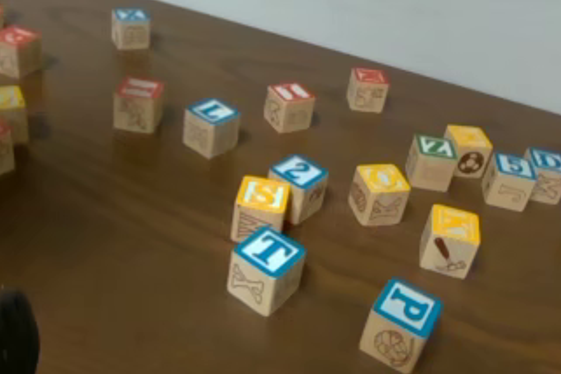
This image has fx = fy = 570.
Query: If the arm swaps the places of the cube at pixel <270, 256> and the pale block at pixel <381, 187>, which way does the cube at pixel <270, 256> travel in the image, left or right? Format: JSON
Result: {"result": "right"}
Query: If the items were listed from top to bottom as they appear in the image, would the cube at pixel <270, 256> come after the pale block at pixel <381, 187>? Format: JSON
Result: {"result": "yes"}
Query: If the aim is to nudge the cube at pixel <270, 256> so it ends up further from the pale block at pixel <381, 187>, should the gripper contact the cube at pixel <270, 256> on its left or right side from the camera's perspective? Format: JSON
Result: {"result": "right"}
